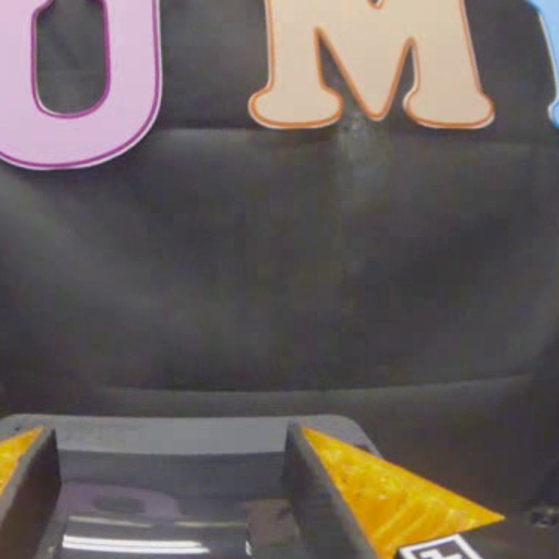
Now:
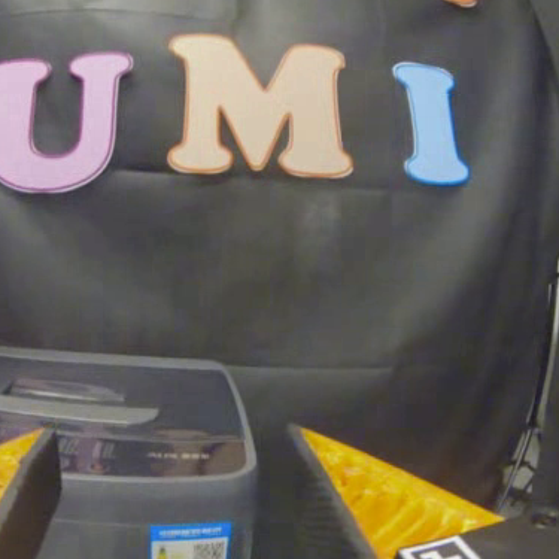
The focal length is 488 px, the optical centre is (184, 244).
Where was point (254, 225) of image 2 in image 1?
[367, 200]
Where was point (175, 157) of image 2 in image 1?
[258, 104]
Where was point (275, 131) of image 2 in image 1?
[395, 64]
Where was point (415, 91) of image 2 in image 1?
[547, 17]
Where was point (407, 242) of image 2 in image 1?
[553, 213]
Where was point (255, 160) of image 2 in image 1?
[373, 105]
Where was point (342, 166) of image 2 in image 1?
[481, 112]
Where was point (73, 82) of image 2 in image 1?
[91, 6]
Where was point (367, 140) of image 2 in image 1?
[504, 78]
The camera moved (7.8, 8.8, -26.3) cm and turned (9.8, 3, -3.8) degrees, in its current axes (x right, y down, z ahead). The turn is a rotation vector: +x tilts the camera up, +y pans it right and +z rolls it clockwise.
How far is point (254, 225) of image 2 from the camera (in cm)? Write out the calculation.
In image 1: (367, 200)
Lens distortion: too large to triangulate
Depth ≈ 81.5 cm
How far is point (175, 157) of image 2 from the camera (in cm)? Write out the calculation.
In image 1: (258, 104)
Lens distortion: too large to triangulate
Depth ≈ 82.1 cm
